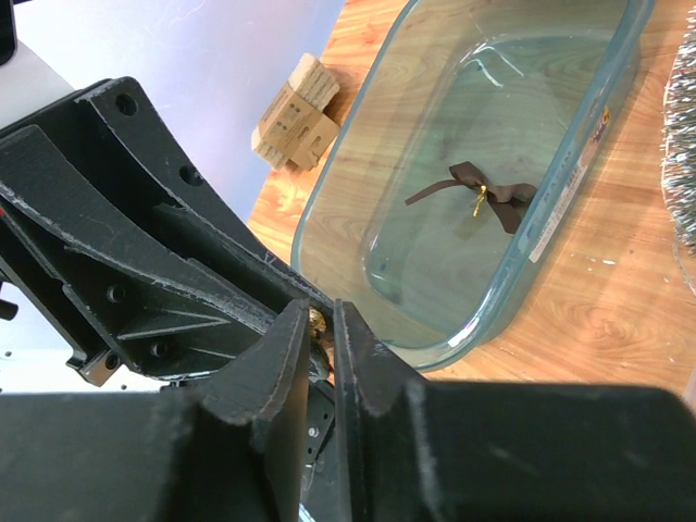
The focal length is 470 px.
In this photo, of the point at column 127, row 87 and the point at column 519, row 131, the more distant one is the point at column 519, row 131.
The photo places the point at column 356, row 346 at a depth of 104 mm.
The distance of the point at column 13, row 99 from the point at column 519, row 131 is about 408 mm.
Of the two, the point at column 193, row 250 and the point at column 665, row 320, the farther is the point at column 665, row 320.
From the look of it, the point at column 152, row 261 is 145 mm from the camera.
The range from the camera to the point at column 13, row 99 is 147 mm.
